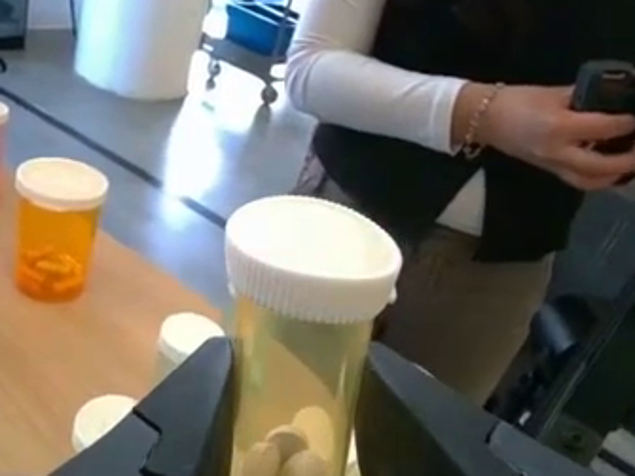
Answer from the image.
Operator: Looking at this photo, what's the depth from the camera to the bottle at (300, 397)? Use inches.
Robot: approximately 3.7 in
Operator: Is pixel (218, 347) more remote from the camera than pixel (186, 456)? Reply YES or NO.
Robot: YES
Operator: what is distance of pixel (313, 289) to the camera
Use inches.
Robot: approximately 3.4 in
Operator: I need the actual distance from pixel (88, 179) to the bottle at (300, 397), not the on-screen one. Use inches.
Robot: approximately 9.8 in
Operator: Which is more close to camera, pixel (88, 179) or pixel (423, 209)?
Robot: pixel (88, 179)
